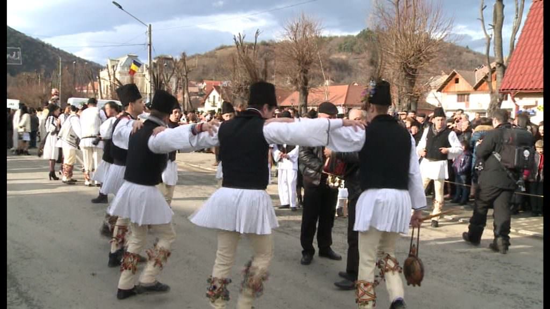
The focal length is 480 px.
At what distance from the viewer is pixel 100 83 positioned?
5059cm

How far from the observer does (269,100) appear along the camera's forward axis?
3973 mm

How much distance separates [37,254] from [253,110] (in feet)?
12.7

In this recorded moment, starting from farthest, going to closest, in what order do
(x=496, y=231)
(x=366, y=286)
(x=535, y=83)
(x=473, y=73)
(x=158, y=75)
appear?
(x=473, y=73), (x=535, y=83), (x=158, y=75), (x=496, y=231), (x=366, y=286)

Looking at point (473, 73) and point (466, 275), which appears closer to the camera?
point (466, 275)

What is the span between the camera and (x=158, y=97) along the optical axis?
4625 millimetres

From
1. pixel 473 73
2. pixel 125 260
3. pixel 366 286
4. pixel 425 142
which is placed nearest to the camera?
pixel 366 286

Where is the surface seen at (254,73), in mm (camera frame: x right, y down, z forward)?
(-416, -1638, 9633)

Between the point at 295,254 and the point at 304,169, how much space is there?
1.21 metres

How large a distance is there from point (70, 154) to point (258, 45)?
490 inches

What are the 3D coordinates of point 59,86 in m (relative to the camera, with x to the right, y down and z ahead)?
(-22.80, -7.18, 50.59)

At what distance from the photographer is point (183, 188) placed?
11.6 metres

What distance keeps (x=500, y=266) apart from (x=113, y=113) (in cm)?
616

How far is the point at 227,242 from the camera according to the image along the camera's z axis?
153 inches

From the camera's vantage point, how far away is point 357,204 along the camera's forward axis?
409 centimetres

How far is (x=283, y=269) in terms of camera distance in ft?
18.4

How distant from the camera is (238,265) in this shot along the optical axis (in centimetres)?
575

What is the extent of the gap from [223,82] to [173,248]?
3327 cm

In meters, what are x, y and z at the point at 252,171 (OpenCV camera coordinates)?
(-0.18, 0.13, 3.79)

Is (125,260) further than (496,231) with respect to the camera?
No

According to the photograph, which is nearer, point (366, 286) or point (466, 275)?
point (366, 286)

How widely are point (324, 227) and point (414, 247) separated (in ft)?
6.06

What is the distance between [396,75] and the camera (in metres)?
20.0
